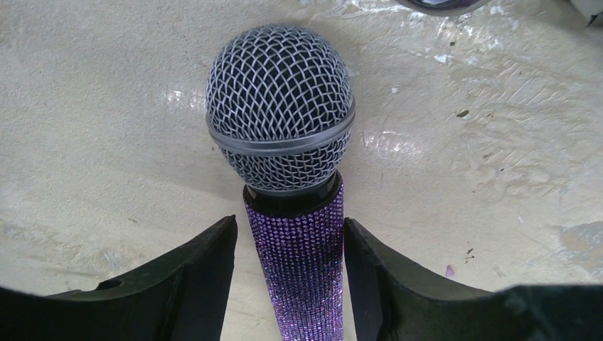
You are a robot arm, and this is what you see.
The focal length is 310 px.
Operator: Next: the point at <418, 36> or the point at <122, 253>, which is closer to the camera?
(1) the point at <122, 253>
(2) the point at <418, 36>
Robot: (2)
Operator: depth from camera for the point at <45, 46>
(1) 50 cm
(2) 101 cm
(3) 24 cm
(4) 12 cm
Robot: (4)
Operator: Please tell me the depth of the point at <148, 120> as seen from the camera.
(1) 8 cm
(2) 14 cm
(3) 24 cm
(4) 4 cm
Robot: (2)
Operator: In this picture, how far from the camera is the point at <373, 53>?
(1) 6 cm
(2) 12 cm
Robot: (2)
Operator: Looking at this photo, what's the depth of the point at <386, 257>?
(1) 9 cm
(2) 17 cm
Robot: (1)
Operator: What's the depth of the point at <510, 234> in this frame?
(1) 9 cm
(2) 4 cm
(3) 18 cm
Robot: (3)
